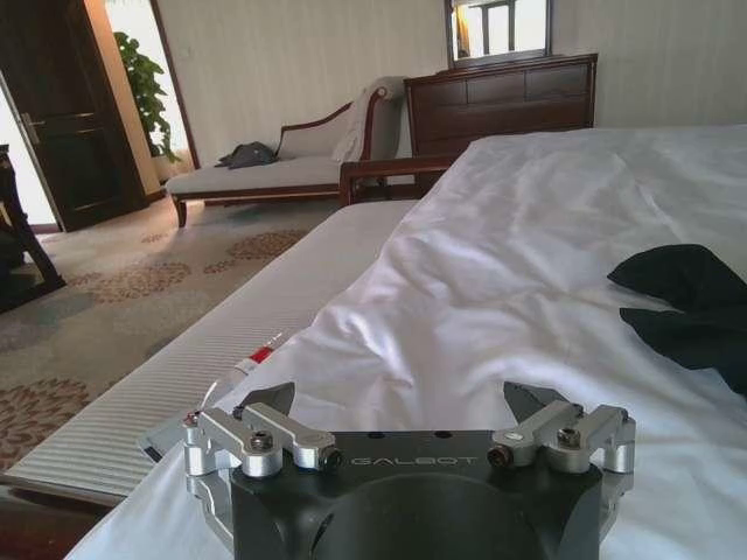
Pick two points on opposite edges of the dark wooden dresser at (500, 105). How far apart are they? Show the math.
Physical size ≈ 112.5 cm
Edge pixels: (410, 118), (593, 93)
Size in the image = √((593 - 410)² + (118 - 93)²) = 185 px
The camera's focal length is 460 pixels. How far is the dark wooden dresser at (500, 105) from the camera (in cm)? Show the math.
Distance from the camera = focal length · physical size / size in the image = 460 · 112.5 / 185 = 279.7 cm
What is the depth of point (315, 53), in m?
3.537
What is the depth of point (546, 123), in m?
2.860
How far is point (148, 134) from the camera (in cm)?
500.7
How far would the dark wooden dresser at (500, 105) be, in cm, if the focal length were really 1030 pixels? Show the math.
Distance from the camera = focal length · physical size / size in the image = 1030 · 112.5 / 185 = 626.4 cm
